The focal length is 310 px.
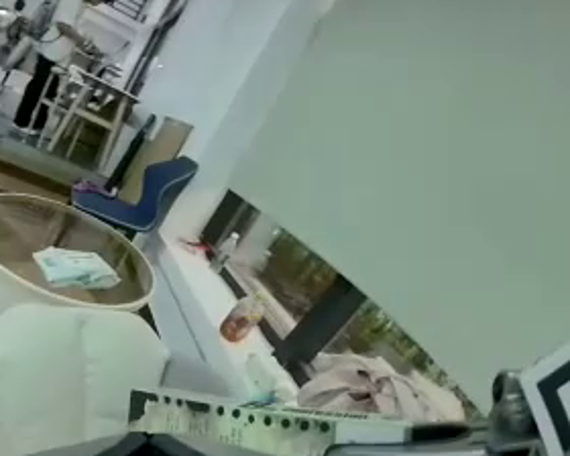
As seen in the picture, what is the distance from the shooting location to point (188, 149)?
173.5 cm

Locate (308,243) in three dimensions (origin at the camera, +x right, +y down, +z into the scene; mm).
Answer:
(86, 55, 1189)

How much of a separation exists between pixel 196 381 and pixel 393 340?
2.538ft

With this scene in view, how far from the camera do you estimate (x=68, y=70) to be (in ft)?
6.893

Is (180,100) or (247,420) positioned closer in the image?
(247,420)

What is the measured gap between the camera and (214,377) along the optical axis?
2.268 feet

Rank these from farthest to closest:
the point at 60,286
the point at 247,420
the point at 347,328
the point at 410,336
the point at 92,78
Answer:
the point at 92,78 > the point at 347,328 > the point at 410,336 > the point at 60,286 > the point at 247,420

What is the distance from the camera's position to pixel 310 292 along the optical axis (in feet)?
4.988

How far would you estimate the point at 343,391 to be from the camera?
675mm

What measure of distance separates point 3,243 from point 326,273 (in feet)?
4.340

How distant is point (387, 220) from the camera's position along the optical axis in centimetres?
103.5

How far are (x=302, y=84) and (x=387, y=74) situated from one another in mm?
475

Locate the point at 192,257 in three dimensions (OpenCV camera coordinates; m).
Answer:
(-0.463, 0.146, 1.542)

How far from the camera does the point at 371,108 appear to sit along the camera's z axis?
125.7 cm

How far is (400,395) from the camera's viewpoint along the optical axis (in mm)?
666

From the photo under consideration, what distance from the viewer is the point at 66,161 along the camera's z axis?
7.086ft

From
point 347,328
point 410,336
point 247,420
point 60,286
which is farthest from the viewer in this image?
point 347,328

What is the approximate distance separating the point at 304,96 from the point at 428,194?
32.94 inches

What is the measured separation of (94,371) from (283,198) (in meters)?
1.038

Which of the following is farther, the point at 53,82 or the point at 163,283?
the point at 53,82

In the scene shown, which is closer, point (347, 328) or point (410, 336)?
point (410, 336)

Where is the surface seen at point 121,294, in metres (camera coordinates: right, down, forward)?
(-0.403, 0.163, 0.688)

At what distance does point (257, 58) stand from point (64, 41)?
201.1 centimetres
